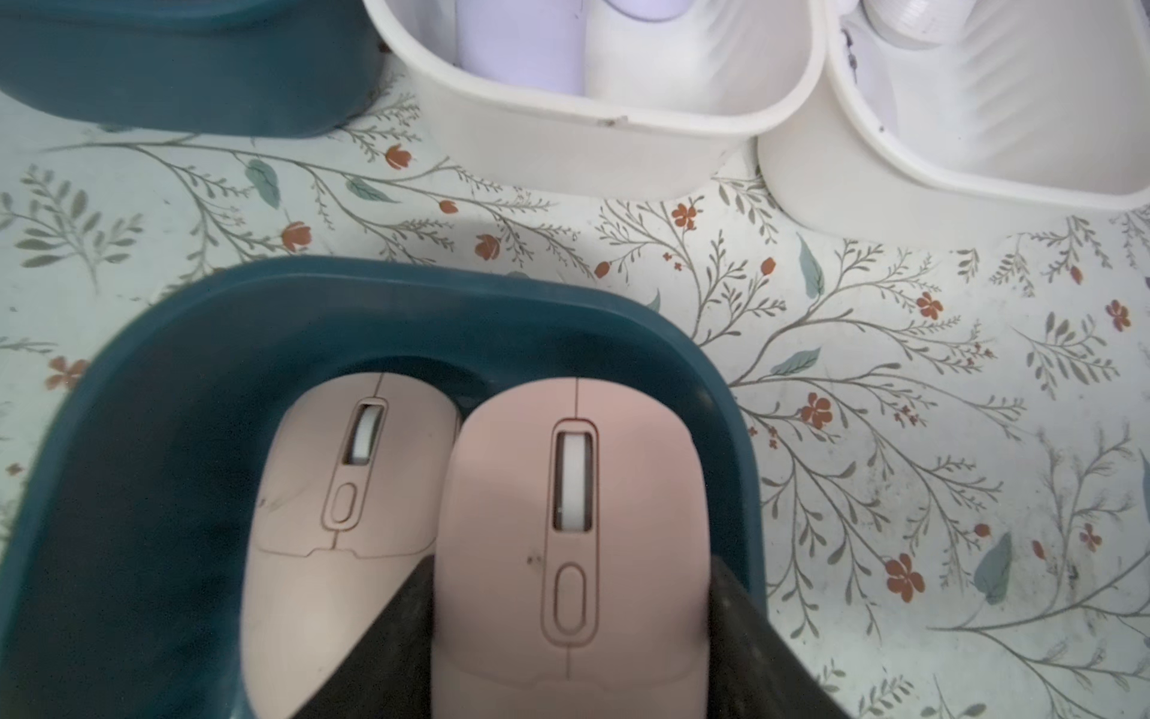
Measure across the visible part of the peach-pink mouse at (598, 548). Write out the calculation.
Real size ≈ 5.6 cm
Edges: (435, 548), (709, 548)
Apparent size = 709 - 435 = 274 px
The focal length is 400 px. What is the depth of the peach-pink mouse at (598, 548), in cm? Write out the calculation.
Distance = focal length · real size / apparent size = 400 · 5.6 / 274 = 8.2 cm
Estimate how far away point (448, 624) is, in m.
0.078
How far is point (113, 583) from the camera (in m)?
0.098
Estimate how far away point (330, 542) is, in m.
0.116
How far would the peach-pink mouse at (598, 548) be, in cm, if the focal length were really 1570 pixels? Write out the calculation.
Distance = focal length · real size / apparent size = 1570 · 5.6 / 274 = 32.1 cm
